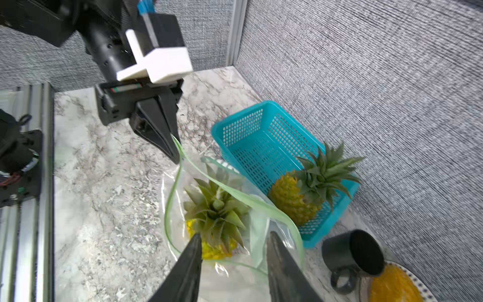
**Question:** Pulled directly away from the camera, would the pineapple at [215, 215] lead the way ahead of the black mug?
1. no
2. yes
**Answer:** 1.

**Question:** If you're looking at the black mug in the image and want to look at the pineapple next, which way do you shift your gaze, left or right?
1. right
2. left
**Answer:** 2.

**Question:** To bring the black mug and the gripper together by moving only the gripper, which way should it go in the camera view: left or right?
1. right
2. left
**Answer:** 1.

